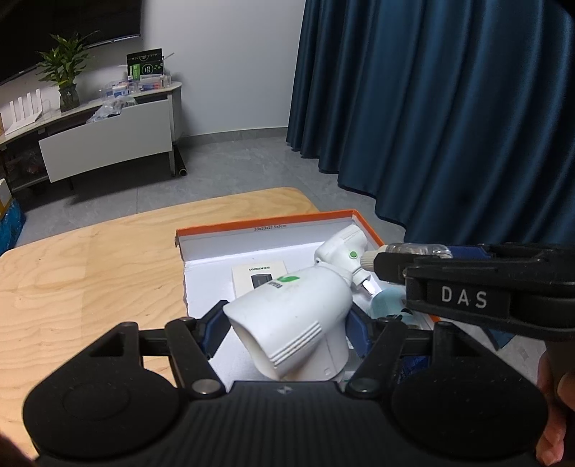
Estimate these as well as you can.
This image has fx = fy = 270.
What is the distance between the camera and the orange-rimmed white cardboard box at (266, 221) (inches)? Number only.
12.3
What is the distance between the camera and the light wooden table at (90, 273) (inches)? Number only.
10.9
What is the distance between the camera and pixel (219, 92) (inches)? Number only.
53.0
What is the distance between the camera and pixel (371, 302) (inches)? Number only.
11.4
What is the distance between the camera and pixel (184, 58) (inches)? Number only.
43.8
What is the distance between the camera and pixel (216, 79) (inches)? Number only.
50.4
